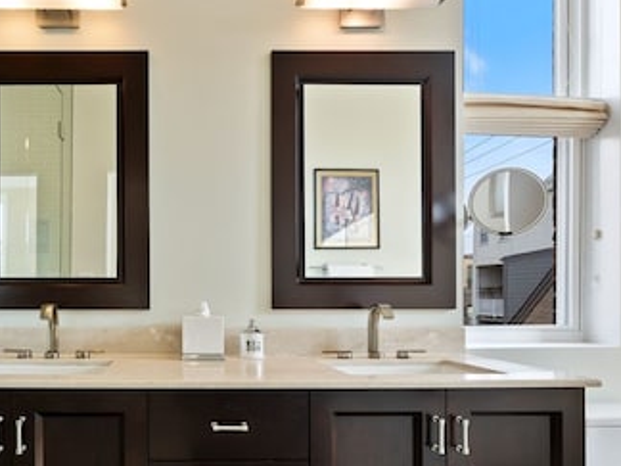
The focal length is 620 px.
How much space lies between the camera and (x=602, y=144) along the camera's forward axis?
258 cm

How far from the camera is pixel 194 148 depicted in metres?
2.17

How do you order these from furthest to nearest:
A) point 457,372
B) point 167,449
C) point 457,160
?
point 457,160
point 457,372
point 167,449

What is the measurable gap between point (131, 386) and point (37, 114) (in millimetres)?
1101

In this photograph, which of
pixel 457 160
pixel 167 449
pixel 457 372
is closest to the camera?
pixel 167 449

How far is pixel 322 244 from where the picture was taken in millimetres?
2189

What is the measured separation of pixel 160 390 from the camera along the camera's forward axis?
1564 millimetres

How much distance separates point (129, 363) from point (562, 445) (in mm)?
1268

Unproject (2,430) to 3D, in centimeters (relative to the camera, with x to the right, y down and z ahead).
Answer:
(-80, 51, 150)

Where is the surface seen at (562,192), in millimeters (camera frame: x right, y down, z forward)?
(1007, -151, 2669)

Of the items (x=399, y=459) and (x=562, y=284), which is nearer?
(x=399, y=459)

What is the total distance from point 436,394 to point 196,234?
0.98 m

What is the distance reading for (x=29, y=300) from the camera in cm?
204

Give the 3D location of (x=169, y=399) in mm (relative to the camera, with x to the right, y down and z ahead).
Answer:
(-369, 437, 1563)

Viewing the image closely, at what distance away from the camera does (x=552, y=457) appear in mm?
1664

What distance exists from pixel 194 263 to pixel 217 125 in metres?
0.48

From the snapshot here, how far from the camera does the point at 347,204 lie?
220 cm

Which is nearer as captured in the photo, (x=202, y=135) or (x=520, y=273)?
(x=202, y=135)

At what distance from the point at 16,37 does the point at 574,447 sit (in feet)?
7.07

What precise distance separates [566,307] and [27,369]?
2.06 meters

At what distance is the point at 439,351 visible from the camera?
221 cm

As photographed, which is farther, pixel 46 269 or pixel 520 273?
pixel 520 273

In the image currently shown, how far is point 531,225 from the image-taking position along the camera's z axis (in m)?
2.55
